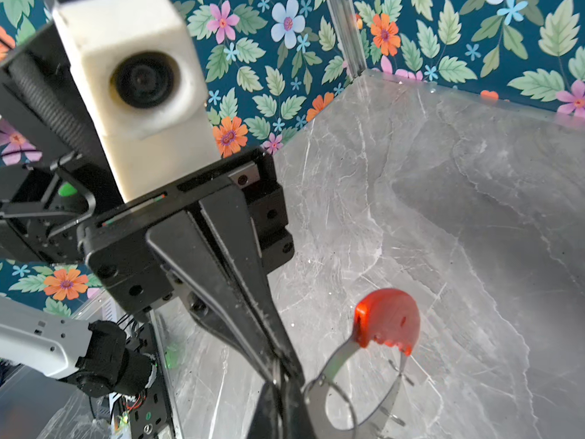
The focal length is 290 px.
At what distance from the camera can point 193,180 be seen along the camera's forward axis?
14.5 cm

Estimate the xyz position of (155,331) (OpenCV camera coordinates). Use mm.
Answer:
(-271, 209, 564)

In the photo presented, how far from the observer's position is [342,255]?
485 millimetres

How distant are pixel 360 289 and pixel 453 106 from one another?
37.6cm

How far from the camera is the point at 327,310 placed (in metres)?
0.440

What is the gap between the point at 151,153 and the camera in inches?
4.97

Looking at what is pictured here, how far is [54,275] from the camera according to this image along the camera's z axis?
0.655 meters

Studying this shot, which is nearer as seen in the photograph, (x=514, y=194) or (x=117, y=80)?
(x=117, y=80)

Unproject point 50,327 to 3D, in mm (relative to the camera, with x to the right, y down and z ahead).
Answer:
(-328, 137, 379)

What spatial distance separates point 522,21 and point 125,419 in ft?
2.783

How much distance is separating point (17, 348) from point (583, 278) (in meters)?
0.663

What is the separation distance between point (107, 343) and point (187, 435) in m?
0.178

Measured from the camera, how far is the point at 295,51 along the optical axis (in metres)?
0.721

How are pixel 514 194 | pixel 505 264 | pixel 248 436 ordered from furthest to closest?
pixel 514 194 → pixel 505 264 → pixel 248 436

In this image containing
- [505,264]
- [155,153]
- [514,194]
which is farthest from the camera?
[514,194]

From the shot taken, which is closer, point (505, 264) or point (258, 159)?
point (258, 159)

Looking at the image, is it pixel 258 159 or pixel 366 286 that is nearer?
pixel 258 159

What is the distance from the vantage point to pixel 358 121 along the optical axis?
2.170 feet

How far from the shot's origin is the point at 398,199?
19.76 inches

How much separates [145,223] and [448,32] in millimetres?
632

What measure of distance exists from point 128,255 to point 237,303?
57 mm

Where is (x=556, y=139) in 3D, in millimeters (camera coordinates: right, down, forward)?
(378, -107, 443)

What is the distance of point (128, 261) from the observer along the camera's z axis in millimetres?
129
